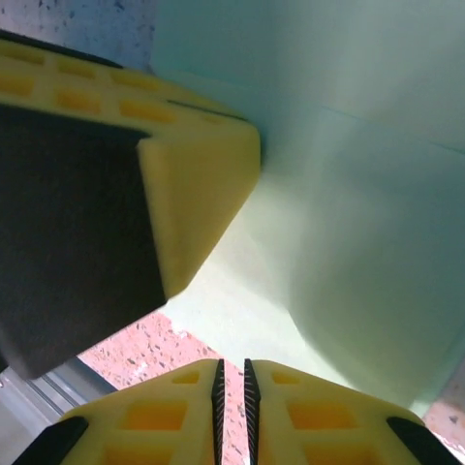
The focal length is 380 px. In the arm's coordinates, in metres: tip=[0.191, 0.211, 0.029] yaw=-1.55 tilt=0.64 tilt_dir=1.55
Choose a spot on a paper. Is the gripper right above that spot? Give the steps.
Paper: pixel (384, 194)
Where the gripper would land: (284, 326)
Gap right in the image ~ 0.022 m
Gap up in the image ~ 0.045 m
Image right, in the arm's axes = (cos(yaw), sin(yaw)) = (cos(-1.55), sin(-1.55)) = (0.021, -1.000)
Image up, in the arm's axes = (-sin(yaw), cos(yaw)) = (1.000, 0.021)
Move = gap right * image right + gap up * image up = 0.022 * (0.021, -1.000) + 0.045 * (1.000, 0.021) = (0.045, -0.021) m
New position = tip + move = (0.191, 0.211) + (0.045, -0.021) = (0.236, 0.190) m
Distance to move = sqrt(0.045**2 + (-0.021)**2) = 0.050 m
Lined up (within 0.02 m)? 0.050 >= 0.02, so no
